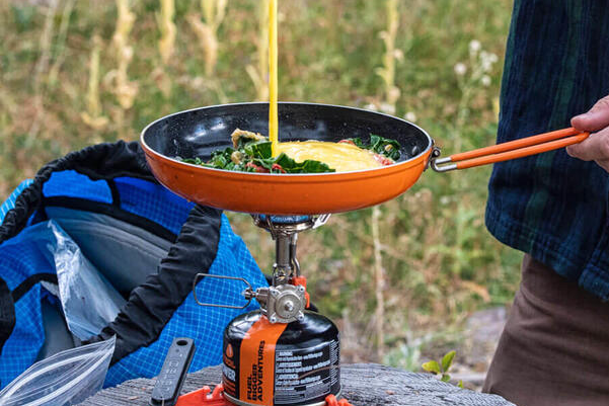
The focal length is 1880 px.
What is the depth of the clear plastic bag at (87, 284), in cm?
178.9
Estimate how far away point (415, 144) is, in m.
1.453
